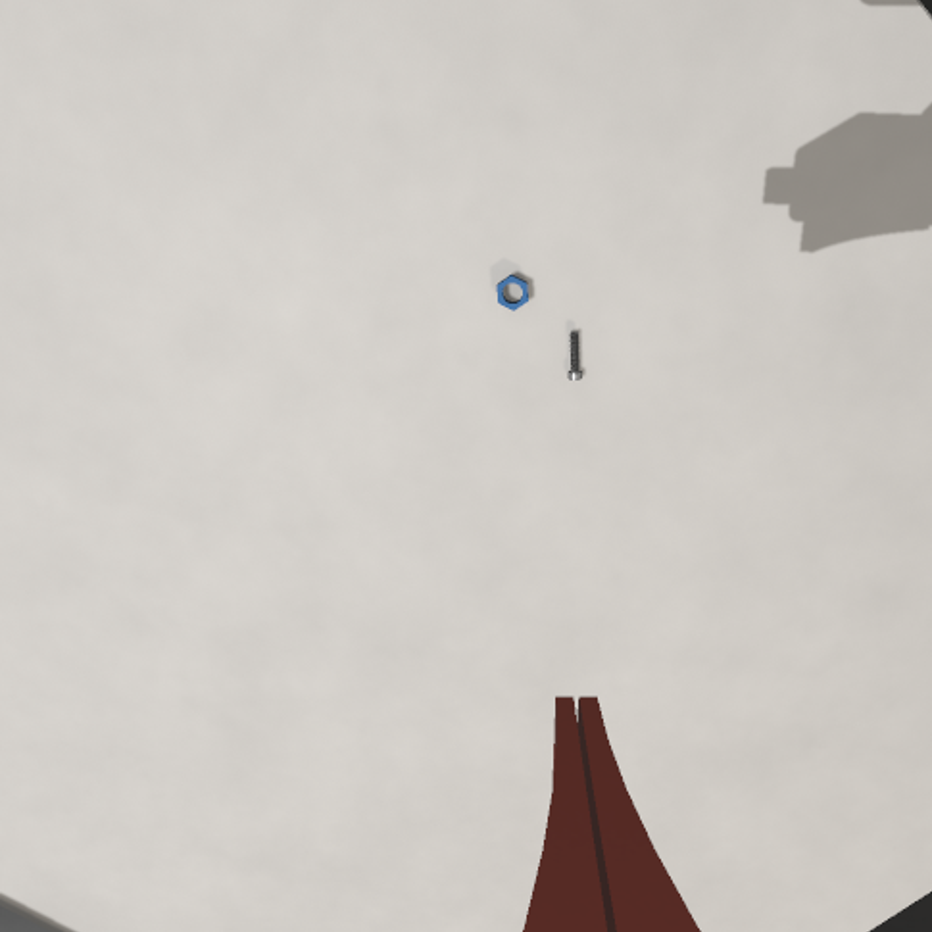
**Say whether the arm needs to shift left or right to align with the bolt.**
Right.

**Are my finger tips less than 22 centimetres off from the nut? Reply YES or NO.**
NO.

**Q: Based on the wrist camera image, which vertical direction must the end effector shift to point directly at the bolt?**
Up.

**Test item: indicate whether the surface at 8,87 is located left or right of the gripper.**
Left.

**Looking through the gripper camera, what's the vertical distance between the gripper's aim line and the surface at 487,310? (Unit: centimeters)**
Up by 3.8 centimetres.

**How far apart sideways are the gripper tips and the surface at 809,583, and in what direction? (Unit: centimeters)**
Right by 17.5 centimetres.

